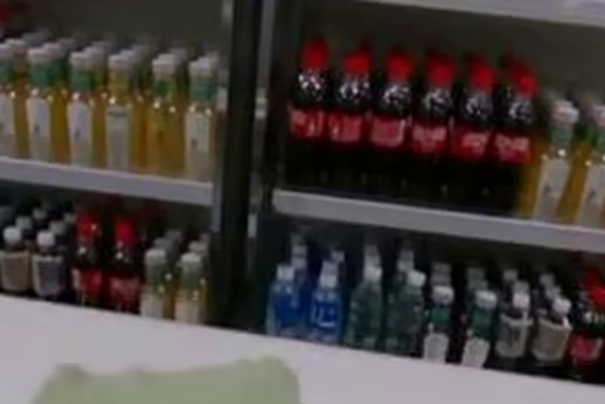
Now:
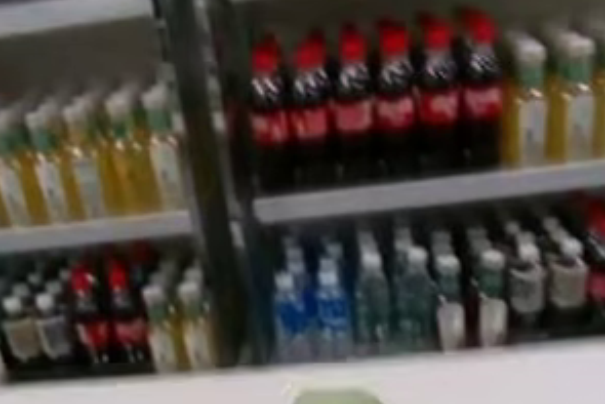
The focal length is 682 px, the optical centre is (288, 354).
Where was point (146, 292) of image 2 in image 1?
[149, 253]
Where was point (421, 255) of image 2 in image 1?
[420, 280]
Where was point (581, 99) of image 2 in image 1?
[601, 168]
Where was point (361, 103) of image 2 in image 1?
[398, 122]
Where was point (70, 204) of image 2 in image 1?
[95, 149]
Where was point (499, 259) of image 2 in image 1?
[492, 301]
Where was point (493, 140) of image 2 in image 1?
[512, 187]
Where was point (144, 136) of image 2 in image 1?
[183, 102]
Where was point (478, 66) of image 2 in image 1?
[514, 114]
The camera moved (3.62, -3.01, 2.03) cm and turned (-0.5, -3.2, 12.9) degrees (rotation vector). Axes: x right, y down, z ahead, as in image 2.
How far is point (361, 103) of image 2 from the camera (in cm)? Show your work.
Same point in image 1: (398, 122)
Lens distortion: small
Without the rotation = (398, 122) rotated by (0.5, 3.2, -12.9) degrees = (381, 90)
Shift in x = 381 - 361 = 20 px
Pixels from centre = 381 - 288 = 93 px
Depth = (focal length * move right - pixels from centre * move ahead) / shift = (682 * 3.62 - 93 * 2.03) / 20 = (2468.84 - 188.79) / 20 = 2280.05 / 20 = 114.0 cm
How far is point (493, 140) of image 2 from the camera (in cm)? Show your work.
Same point in image 1: (512, 187)
Lens distortion: small
Without the rotation = (512, 187) rotated by (0.5, 3.2, -12.9) degrees = (510, 126)
Shift in x = 510 - 493 = 17 px
Pixels from centre = 510 - 288 = 222 px
Depth = (focal length * move right - pixels from centre * move ahead) / shift = (682 * 3.62 - 222 * 2.03) / 17 = (2468.84 - 450.66) / 17 = 2018.18 / 17 = 118.7 cm
